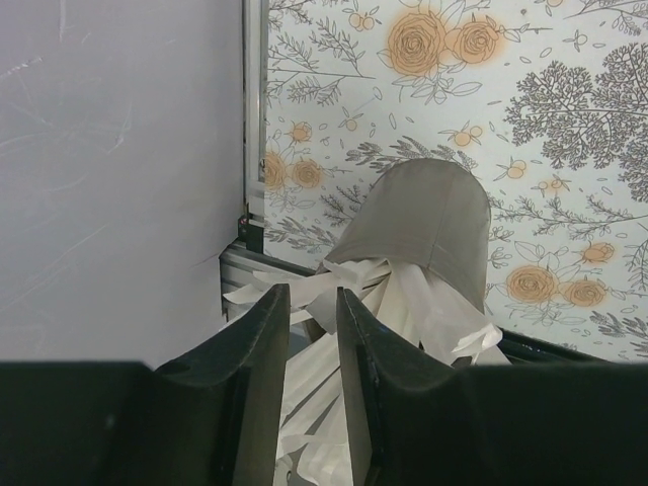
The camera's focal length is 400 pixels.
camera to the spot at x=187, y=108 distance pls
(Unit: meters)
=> 0.326 m
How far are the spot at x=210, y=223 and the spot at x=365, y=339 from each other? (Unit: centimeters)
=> 34.4 cm
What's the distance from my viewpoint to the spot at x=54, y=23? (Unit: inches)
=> 8.1 in
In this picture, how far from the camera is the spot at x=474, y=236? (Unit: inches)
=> 10.0 in
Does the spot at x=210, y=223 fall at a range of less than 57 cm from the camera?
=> yes
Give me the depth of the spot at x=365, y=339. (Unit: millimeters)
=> 92 mm
